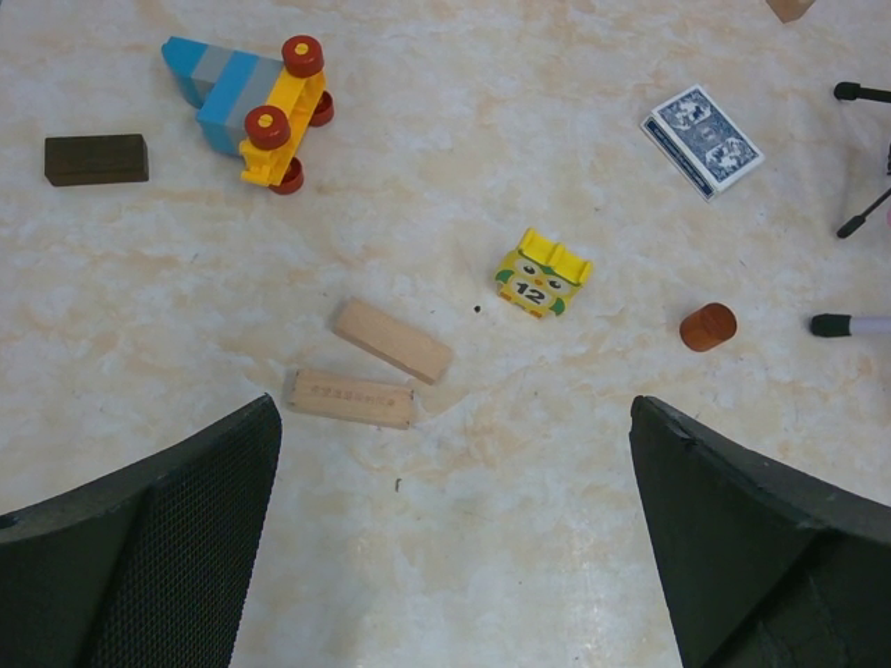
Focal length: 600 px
1. How much left-right adjustment before the fingers are lined up with the brown cylinder at (709, 326)?
18.1 cm to the right to line up with the brown cylinder at (709, 326).
2. Could you estimate how far the brown cylinder at (709, 326) is from the camera?
Around 42.8 cm.
3. Determine if the end effector, advanced 10 cm along its pointing direction, would still be short of the blue card deck. (yes/no)
yes
